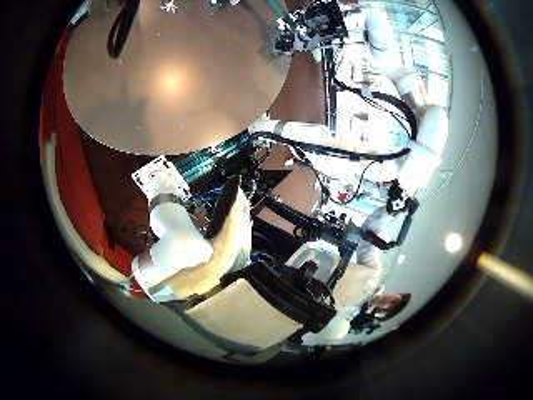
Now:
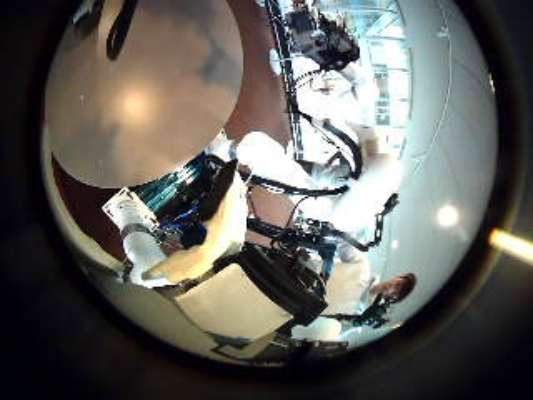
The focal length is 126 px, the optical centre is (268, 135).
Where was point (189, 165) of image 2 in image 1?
[230, 141]
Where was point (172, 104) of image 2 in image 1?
[223, 75]
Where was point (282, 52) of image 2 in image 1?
[323, 39]
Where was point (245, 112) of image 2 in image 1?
[283, 97]
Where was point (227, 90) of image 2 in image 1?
[276, 69]
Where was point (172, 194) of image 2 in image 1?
[210, 166]
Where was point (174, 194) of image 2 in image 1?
[212, 167]
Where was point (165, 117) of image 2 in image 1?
[216, 88]
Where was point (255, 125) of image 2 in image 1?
[291, 111]
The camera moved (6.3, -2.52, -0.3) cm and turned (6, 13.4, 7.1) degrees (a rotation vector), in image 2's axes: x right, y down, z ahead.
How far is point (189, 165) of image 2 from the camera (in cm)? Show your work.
In image 1: (230, 141)
Lens distortion: too large to triangulate
Depth ~ 44.2 cm
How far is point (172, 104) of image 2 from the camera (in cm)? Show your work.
In image 1: (223, 75)
Lens distortion: too large to triangulate
Depth ~ 31.8 cm
